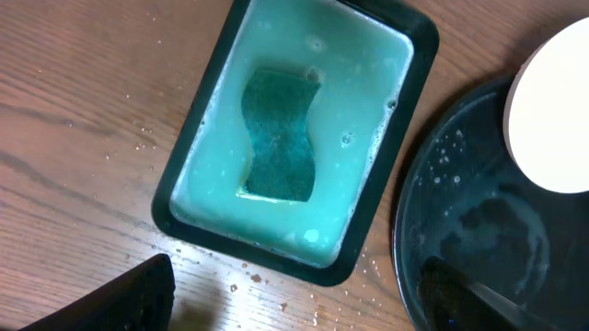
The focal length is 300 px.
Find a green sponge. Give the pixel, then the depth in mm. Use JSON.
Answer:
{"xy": [280, 138], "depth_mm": 288}

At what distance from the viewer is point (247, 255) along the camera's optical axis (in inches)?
11.10

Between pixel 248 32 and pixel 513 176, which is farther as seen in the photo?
pixel 513 176

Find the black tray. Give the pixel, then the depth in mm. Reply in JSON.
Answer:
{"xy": [479, 229], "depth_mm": 333}

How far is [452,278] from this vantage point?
0.08 metres

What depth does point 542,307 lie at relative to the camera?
0.35 meters

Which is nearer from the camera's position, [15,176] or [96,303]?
[96,303]

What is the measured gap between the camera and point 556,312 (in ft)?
1.16

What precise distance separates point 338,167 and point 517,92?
20.4 cm

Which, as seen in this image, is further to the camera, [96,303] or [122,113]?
[122,113]

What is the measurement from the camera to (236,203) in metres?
0.29

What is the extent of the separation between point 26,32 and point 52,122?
0.261 ft

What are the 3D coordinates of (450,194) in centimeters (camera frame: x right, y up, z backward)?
(16.8, -3.1, -32.6)

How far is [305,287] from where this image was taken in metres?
0.31

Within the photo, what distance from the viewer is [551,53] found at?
0.977 feet

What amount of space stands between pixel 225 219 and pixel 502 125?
31.8cm

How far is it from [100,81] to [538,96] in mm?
438

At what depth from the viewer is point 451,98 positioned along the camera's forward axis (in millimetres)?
328

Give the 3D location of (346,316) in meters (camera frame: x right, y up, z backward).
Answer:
(0.053, -0.163, -0.320)
